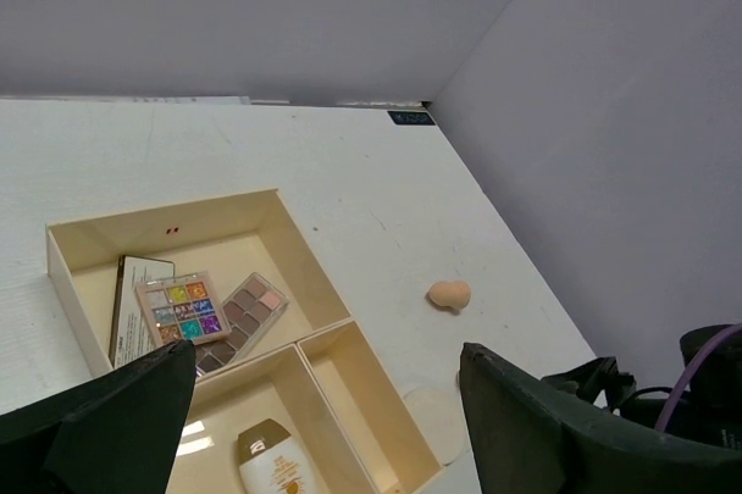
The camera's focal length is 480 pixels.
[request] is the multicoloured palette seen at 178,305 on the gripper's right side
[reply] no
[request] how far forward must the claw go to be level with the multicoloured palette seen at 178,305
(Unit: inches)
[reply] The multicoloured palette seen at 178,305: 7.7 in.
